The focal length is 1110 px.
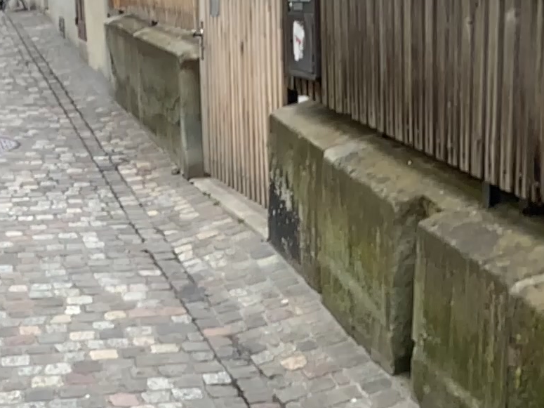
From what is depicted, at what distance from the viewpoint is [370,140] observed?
13.0 ft

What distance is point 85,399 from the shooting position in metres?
3.43

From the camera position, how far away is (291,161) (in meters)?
4.51

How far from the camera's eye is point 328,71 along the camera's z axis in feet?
14.0

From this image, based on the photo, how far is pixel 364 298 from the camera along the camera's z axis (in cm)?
372

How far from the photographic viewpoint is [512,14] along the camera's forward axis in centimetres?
287

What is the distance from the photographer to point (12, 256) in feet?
16.0
